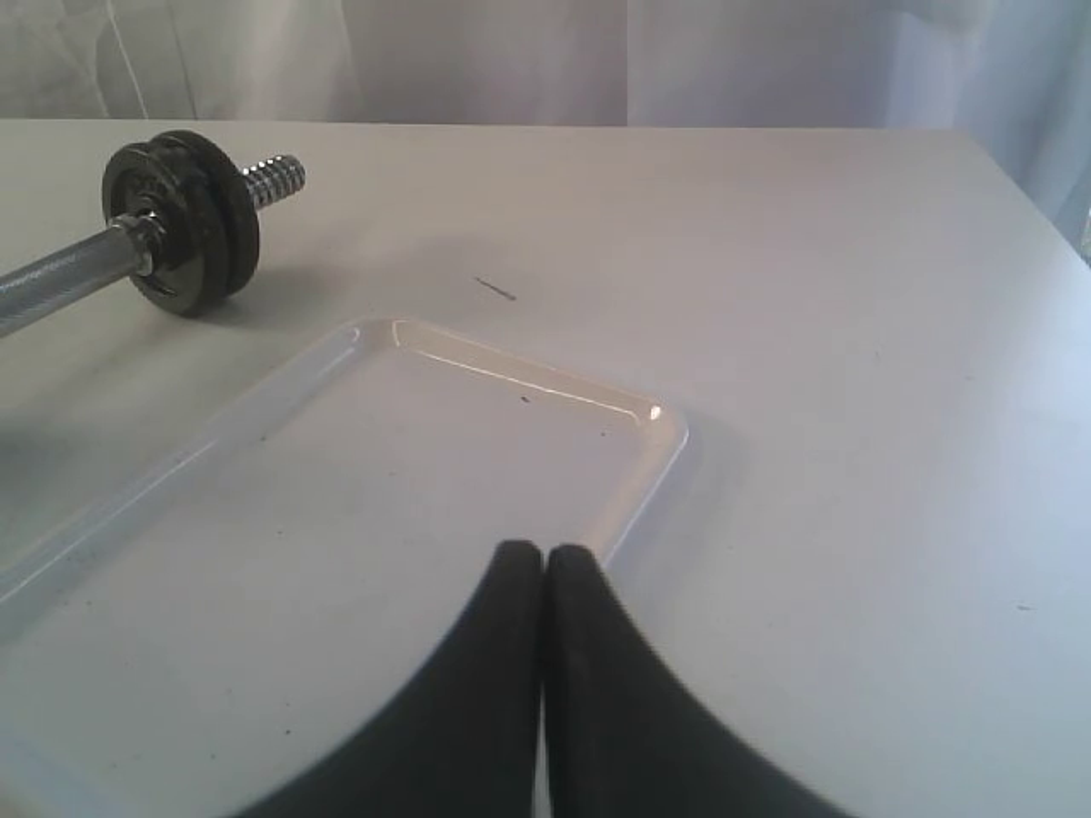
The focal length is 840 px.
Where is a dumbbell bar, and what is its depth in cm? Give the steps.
Pixel: (179, 205)
Edge pixels: (140, 143), (158, 306)
Size in pixels = √((158 − 140)² + (306 − 143)²) = 164 px
True size ≈ 9.7 cm
Distance = focal length × true size / size in pixels = 840 × 9.7 / 164 = 49.7 cm
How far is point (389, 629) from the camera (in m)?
0.307
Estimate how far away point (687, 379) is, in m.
0.425
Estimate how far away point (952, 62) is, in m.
0.670
